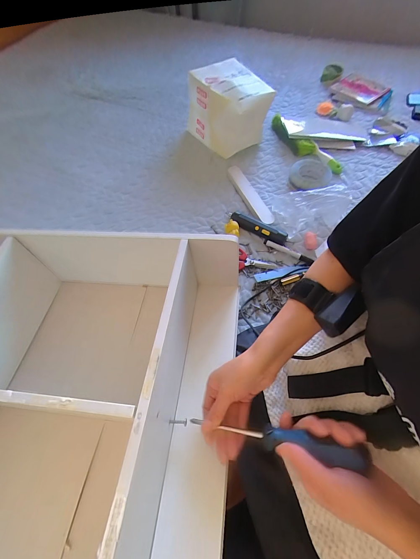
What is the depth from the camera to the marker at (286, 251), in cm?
64.0
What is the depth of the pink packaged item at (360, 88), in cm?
102.1
